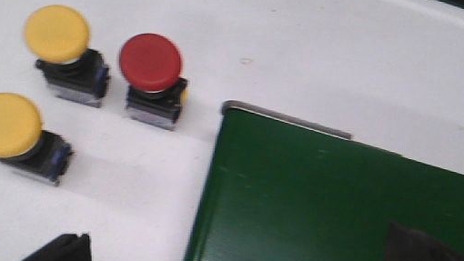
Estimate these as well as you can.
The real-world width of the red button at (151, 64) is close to 1.4 in.
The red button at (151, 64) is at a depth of 10.5 in.
